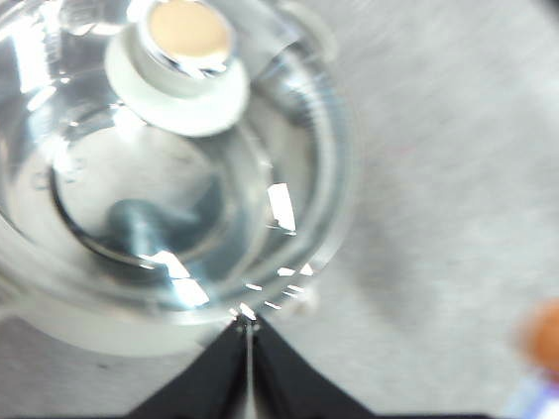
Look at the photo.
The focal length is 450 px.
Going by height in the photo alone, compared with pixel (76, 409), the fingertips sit higher.
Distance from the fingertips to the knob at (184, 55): 5.4 inches.
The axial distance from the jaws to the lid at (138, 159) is 10.2 inches.
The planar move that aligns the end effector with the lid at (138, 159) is 3.6 inches to the left and 0.1 inches up.
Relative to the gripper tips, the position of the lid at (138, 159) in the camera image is higher.
